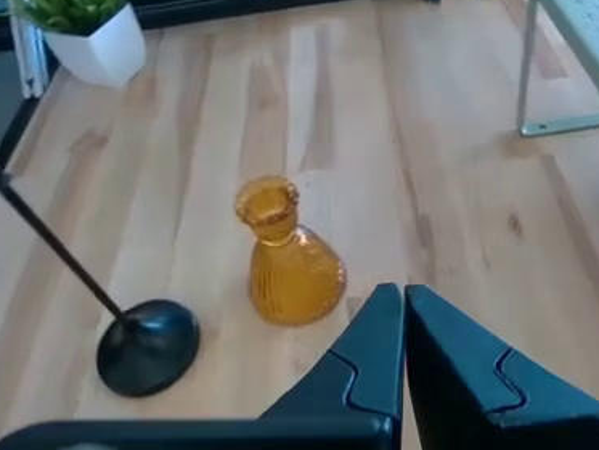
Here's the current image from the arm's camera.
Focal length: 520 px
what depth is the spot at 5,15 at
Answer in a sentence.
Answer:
Looking through the camera, the spot at 5,15 is about 70.7 centimeters away.
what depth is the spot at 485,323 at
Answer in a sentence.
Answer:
Looking through the camera, the spot at 485,323 is about 32.5 centimeters away.
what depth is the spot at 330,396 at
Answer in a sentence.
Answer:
Looking through the camera, the spot at 330,396 is about 6.2 centimeters away.
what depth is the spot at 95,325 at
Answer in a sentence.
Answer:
Looking through the camera, the spot at 95,325 is about 39.0 centimeters away.
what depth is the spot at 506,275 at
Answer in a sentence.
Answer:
Looking through the camera, the spot at 506,275 is about 34.3 centimeters away.
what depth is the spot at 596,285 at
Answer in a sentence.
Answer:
Looking through the camera, the spot at 596,285 is about 32.4 centimeters away.
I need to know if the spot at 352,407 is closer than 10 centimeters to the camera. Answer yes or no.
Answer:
Yes.
